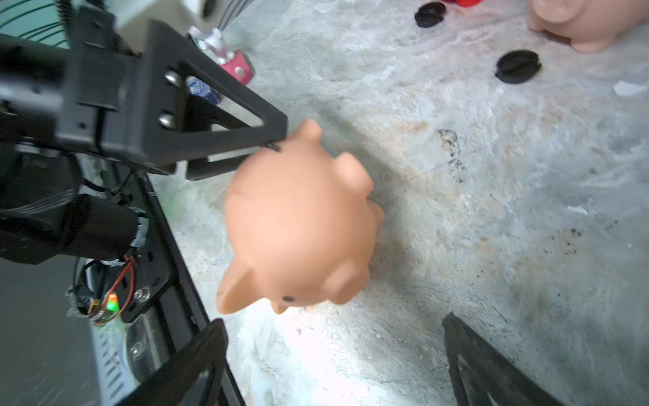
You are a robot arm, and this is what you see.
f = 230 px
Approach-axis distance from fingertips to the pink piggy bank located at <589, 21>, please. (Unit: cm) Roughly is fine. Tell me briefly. 16 centimetres from the fingertips.
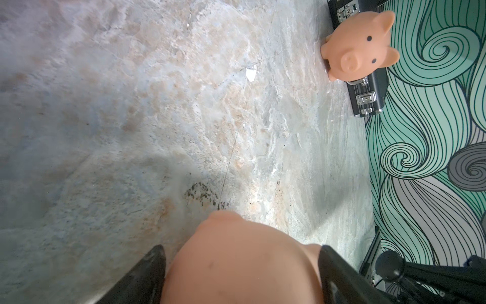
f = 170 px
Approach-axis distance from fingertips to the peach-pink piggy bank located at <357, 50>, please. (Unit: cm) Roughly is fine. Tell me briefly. 28 centimetres from the fingertips.
